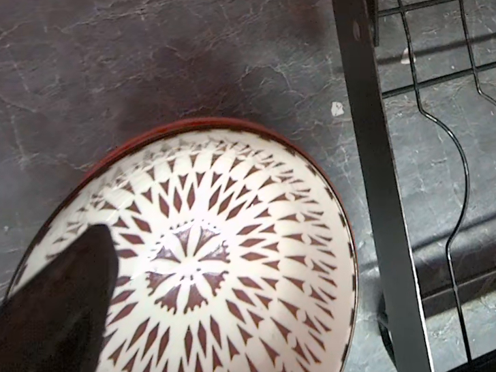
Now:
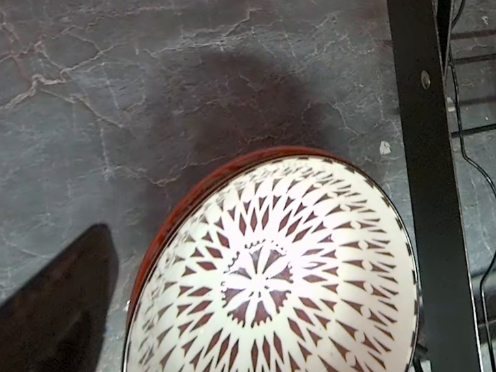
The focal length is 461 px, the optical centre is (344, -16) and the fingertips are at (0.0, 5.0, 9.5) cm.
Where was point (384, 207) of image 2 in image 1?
[312, 176]
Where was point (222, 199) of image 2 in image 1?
[128, 181]
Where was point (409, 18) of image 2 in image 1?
out of view
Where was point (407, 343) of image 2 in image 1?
[346, 321]
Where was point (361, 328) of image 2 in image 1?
[303, 306]
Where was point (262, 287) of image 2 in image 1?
[194, 270]
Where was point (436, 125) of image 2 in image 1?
[368, 83]
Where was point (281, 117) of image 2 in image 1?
[216, 86]
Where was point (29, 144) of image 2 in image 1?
out of view
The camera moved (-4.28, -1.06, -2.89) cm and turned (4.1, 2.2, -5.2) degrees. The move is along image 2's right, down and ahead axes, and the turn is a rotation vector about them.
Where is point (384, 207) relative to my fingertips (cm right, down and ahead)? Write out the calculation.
In image 1: (312, 176)
Lens distortion: small
Without the rotation = (312, 176) rotated by (-4.1, -2.2, 5.2) degrees = (273, 212)
Shift in x = 273 - 384 = -111 px
Pixels from centre = 273 - 344 = -71 px
Depth = (focal length × move right - pixels from centre × move ahead) / shift = (461 × (-4.28) - (-71) × (-2.89)) / (-111) = (-1973.08 - 205.19) / (-111) = -2178.27 / (-111) = 19.6 cm
Right of the camera ≈ 1.7 cm
Down from the camera ≈ 8.9 cm
From the fingertips = (right, down, depth) - fingertips = (1.7, 8.9, 19.6) - (0.0, 5.0, 9.5) = (1.7, 3.9, 10.1) cm
Between the fingers? no
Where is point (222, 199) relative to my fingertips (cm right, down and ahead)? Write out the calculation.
In image 1: (128, 181)
Lens distortion: small
Without the rotation = (128, 181) rotated by (-4.1, -2.2, 5.2) degrees = (79, 203)
Shift in x = 79 - 222 = -143 px
Pixels from centre = 79 - 344 = -265 px
Depth = (focal length × move right - pixels from centre × move ahead) / shift = (461 × (-4.28) - (-265) × (-2.89)) / (-143) = (-1973.08 - 765.85) / (-143) = -2738.93 / (-143) = 19.2 cm
Right of the camera ≈ -5.1 cm
Down from the camera ≈ 8.4 cm
From the fingertips = (right, down, depth) - fingertips = (-5.1, 8.4, 19.2) - (0.0, 5.0, 9.5) = (-5.1, 3.4, 9.7) cm
Between the fingers? no
